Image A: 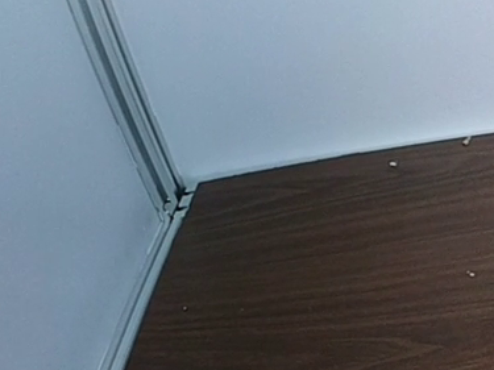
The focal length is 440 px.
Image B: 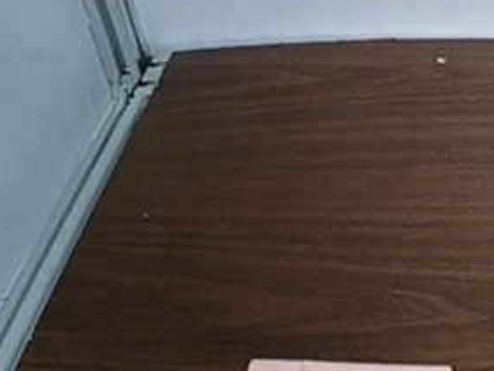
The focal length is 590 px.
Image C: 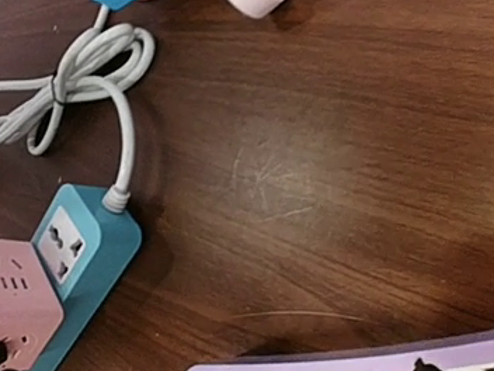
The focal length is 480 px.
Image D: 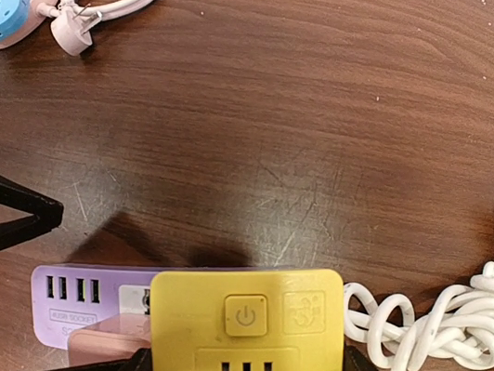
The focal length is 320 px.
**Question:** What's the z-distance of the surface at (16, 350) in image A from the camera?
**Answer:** 24.8 centimeters.

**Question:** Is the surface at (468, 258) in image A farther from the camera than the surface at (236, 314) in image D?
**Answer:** Yes.

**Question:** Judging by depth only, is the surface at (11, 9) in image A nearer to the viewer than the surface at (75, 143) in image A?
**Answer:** Yes.

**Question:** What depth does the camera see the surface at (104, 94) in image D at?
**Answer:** 21.0 centimeters.

